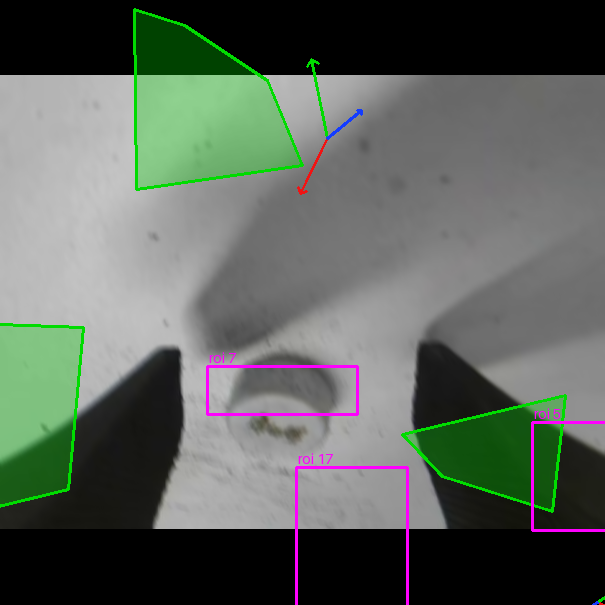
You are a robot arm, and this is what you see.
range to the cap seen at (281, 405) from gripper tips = 1 cm.
